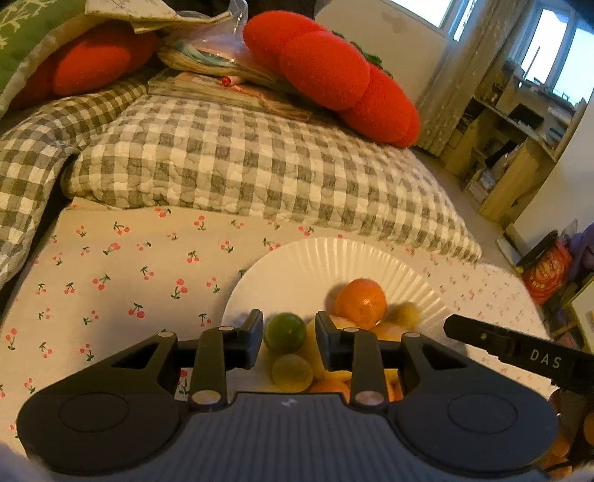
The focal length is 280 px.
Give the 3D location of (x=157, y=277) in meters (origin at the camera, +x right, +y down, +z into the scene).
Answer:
(-0.109, 0.020, 0.213)

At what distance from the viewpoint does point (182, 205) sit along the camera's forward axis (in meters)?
0.271

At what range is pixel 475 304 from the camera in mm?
332

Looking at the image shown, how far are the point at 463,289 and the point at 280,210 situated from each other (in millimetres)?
285

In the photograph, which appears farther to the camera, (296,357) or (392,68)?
(392,68)

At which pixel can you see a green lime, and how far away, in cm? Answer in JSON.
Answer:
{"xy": [285, 333], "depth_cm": 17.1}

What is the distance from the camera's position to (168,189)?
25.6 centimetres

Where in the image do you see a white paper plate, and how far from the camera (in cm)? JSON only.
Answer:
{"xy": [297, 267], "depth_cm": 22.2}

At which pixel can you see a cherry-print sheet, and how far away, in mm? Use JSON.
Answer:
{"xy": [123, 267], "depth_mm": 208}

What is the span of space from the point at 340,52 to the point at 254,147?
0.199 metres

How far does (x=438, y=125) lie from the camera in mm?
1794

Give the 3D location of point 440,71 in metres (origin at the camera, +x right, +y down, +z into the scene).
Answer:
(1.202, -1.446, 1.582)

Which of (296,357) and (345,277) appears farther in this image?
(345,277)

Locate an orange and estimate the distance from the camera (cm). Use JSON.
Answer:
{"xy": [360, 304], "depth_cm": 19.8}

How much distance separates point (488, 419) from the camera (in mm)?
42

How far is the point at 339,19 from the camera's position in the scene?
144.4cm

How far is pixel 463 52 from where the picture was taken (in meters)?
1.332

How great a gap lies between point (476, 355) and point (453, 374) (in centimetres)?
29.3

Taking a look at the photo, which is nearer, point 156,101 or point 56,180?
point 56,180

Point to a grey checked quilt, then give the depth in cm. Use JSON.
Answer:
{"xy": [241, 159], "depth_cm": 27.0}

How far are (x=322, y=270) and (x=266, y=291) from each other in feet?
0.190

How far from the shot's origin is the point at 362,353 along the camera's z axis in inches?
3.28
